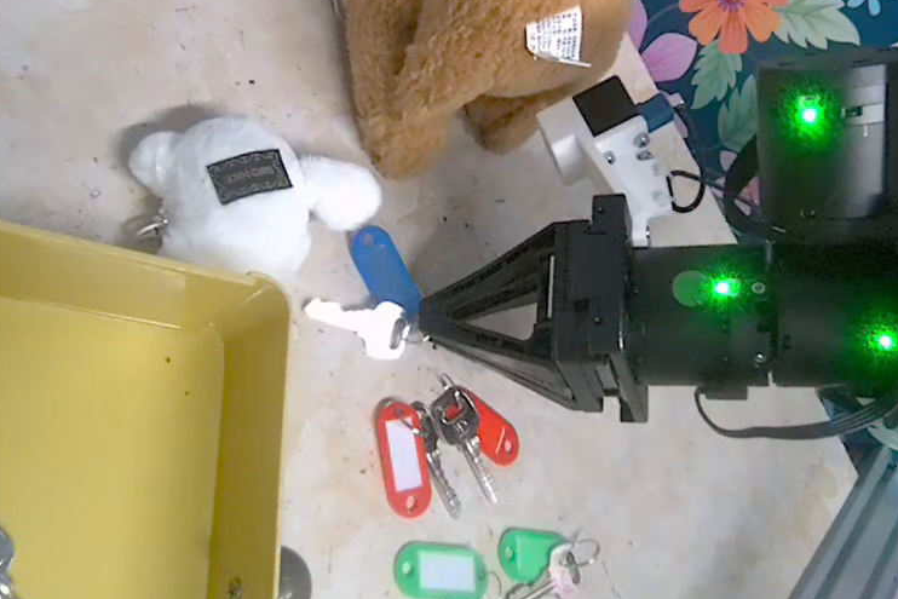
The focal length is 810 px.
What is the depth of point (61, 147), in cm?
33.1
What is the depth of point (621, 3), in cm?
38.0
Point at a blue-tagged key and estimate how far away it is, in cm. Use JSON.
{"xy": [381, 268], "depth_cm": 40.4}
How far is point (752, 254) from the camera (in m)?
0.311
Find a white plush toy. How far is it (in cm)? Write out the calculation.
Position in the image: (236, 186)
Edges: (131, 171), (367, 221)
Size in the image = √((367 - 131)² + (221 - 171)²) = 241 px
Physical size ≈ 10.4 cm
Depth = focal length × physical size / size in the image = 810 × 10.4 / 241 = 35.0 cm
